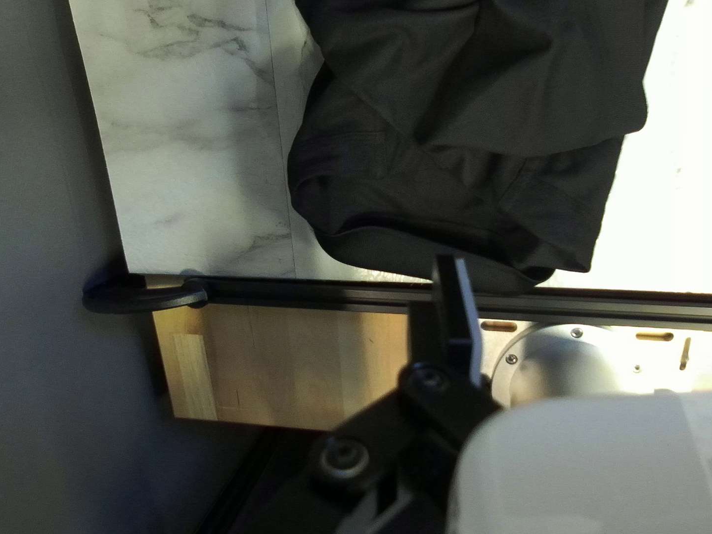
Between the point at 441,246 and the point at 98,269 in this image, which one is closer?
the point at 441,246

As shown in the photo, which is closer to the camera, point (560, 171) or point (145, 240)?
point (560, 171)

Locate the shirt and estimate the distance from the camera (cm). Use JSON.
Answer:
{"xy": [475, 129], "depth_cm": 33.4}

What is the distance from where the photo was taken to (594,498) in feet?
0.203

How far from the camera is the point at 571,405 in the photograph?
0.074 m

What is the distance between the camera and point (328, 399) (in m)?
0.501

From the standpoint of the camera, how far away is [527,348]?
41.1cm

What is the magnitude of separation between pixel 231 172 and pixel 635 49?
299 mm

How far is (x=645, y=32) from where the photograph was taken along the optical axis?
324 millimetres

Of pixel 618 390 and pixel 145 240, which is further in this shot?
pixel 145 240

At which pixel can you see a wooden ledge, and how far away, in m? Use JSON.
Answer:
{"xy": [307, 366], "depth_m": 0.494}

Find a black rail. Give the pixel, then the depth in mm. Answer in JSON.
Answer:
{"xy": [307, 294], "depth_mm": 446}

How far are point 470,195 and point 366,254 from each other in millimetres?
87

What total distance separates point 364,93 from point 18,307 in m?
0.302

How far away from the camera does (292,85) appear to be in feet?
1.311

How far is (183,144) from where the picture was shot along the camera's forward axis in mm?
437

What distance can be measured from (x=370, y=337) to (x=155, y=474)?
302 millimetres

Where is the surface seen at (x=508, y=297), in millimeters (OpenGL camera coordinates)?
(118, -23, -406)

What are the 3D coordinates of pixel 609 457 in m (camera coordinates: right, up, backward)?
(0.032, -0.024, -0.066)

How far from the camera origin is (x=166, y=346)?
0.526 metres
